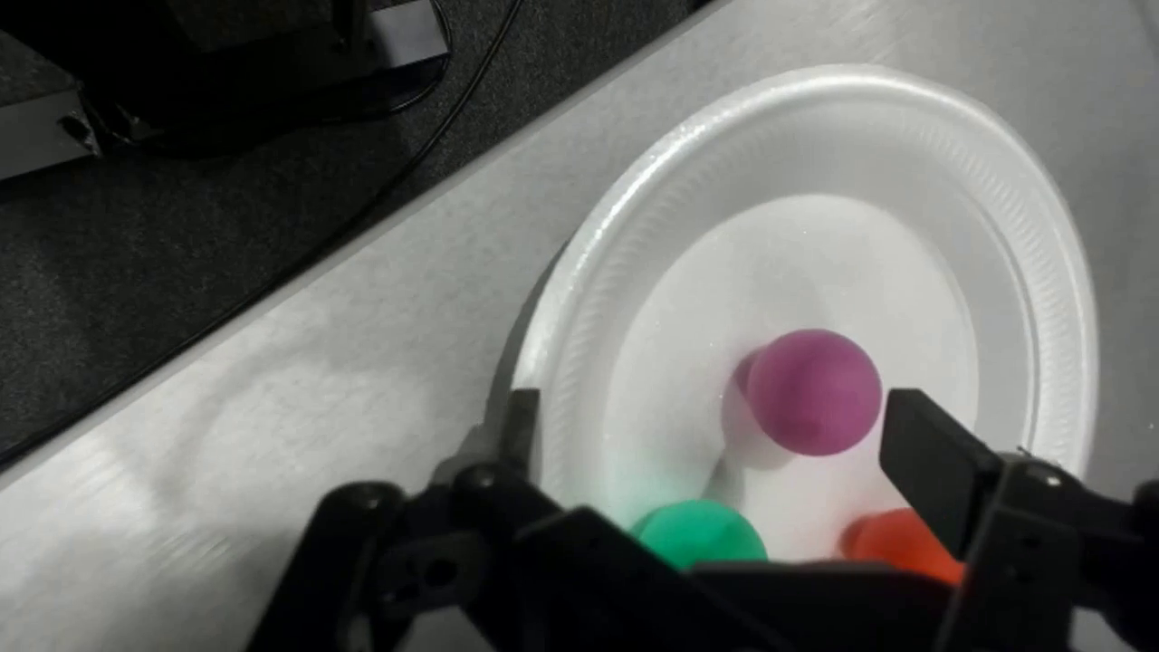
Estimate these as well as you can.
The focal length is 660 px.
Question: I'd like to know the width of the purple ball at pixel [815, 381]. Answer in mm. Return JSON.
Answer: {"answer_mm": 37}

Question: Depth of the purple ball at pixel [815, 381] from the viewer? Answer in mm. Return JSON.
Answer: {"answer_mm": 187}

